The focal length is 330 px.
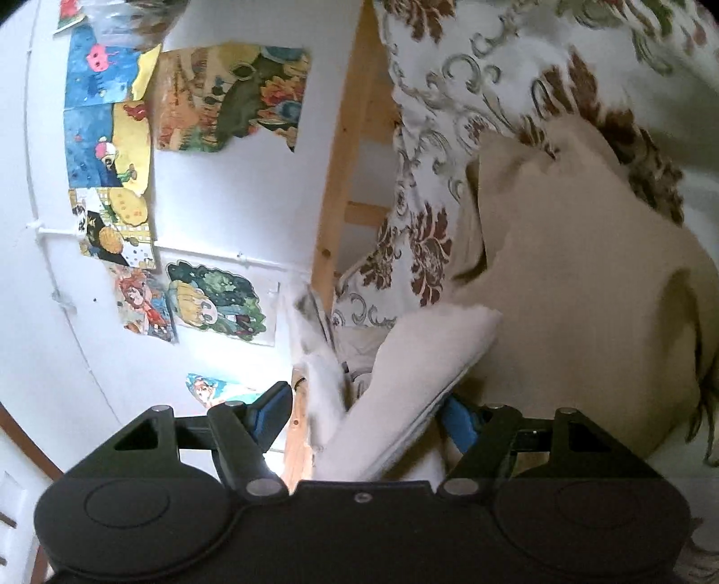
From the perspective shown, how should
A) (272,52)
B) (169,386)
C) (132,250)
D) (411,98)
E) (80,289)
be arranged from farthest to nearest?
1. (169,386)
2. (80,289)
3. (132,250)
4. (272,52)
5. (411,98)

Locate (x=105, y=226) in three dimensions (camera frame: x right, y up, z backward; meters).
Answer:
(-0.790, 0.253, -0.768)

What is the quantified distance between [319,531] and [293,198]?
2.567ft

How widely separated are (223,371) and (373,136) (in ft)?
3.11

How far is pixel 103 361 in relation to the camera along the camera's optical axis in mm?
1163

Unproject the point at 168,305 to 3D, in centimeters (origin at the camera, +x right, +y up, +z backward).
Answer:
(-64.0, 1.3, -95.5)

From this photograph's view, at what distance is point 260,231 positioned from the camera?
0.81m

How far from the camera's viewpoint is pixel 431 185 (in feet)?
1.44

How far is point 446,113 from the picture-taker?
14.44 inches

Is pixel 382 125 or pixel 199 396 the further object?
pixel 199 396

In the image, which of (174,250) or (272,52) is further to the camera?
(174,250)

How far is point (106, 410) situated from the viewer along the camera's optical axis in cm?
141.7

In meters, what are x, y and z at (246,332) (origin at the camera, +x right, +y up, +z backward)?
(-0.377, -0.073, -1.015)

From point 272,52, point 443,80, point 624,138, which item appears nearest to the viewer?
point 624,138

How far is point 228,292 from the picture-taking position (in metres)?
0.92

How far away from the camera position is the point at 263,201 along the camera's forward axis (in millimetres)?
754

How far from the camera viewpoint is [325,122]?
0.64 m

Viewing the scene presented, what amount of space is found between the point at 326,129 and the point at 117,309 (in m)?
0.96

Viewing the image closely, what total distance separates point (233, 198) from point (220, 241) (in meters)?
0.13

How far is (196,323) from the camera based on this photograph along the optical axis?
39.34 inches

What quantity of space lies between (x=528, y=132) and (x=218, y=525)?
32.1cm

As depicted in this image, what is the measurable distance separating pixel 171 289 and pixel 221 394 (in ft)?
1.33
